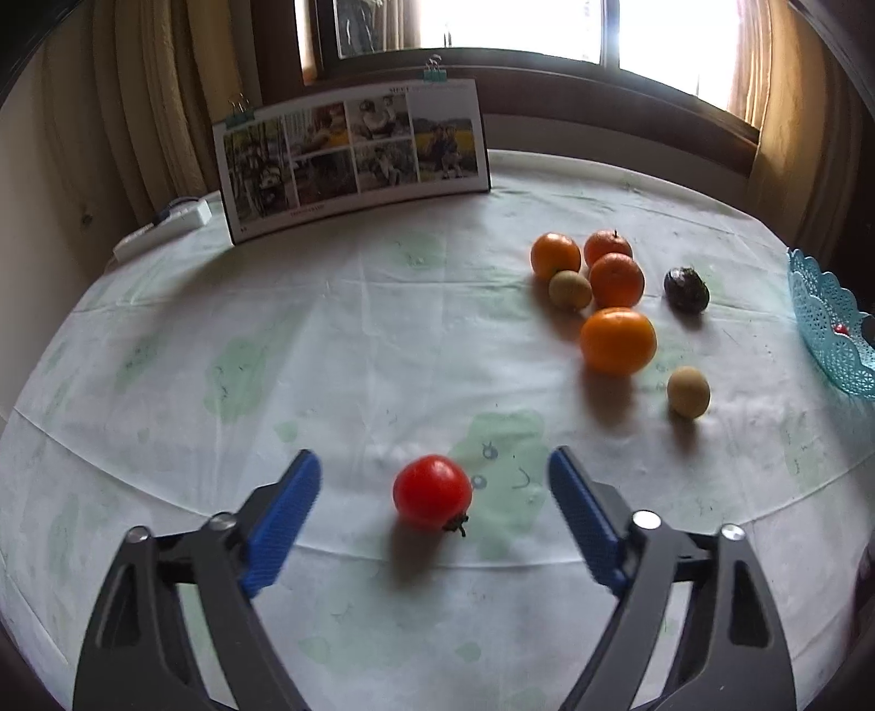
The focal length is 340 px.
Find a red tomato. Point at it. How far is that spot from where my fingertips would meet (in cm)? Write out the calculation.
Where the fingertips would meet: pixel (433, 449), depth ≈ 13.1 cm
Red tomato: pixel (432, 491), depth ≈ 10.9 cm
Ahead = object depth - fingertip depth = 10.9 - 13.1 = -2.2 cm
Right of the fingertips ≈ 0.0 cm
Down from the fingertips ≈ 1.0 cm
Distance = sqrt(ahead^2 + right^2 + down^2) = sqrt((-2.2)^2 + 0.0^2 + 1.0^2) = 2.4 cm
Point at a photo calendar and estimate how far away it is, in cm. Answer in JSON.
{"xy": [350, 156], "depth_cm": 29.4}
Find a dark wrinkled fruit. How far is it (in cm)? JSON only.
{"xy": [685, 282], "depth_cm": 19.5}
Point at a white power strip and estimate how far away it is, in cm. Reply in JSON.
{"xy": [164, 227], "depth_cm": 34.3}
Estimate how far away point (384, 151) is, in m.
0.300
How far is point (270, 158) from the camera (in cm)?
27.0
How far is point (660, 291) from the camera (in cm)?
22.0
